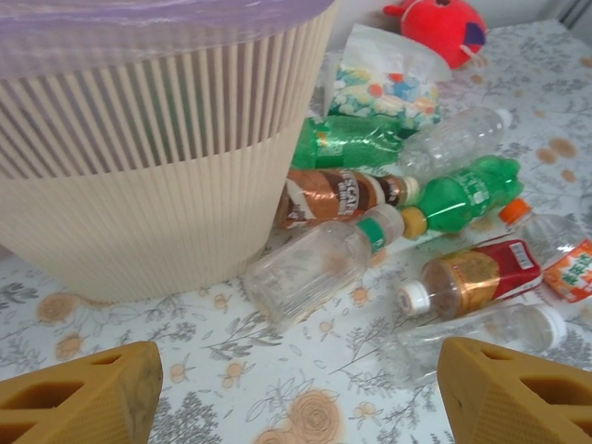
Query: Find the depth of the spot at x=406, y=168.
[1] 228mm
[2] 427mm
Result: [2]
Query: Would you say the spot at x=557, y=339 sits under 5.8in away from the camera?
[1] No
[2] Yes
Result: [1]
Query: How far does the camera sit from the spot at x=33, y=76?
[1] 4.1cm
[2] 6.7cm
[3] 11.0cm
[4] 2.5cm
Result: [3]
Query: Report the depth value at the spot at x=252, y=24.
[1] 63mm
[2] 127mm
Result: [2]
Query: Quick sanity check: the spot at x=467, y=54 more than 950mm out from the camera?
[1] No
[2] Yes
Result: [1]
